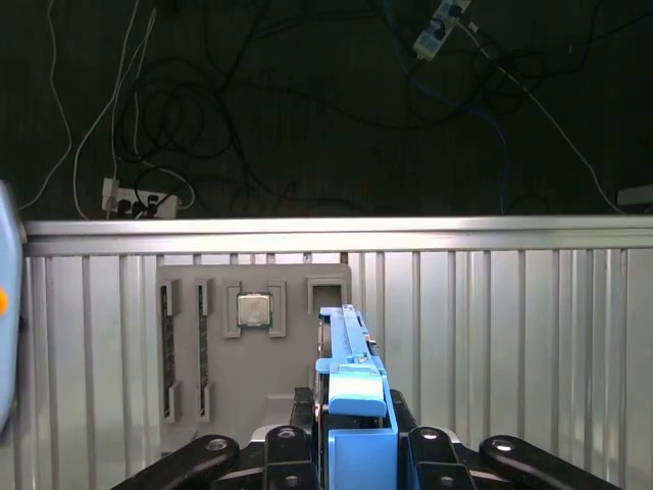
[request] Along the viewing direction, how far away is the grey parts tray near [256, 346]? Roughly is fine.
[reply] Maybe 43 centimetres.
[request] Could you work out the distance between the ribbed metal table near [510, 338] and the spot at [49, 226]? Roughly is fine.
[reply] About 52 centimetres.
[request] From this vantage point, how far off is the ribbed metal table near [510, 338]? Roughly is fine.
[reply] The ribbed metal table near [510, 338] sits about 45 centimetres away.
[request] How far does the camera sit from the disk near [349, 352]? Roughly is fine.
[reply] The depth is 16 centimetres.
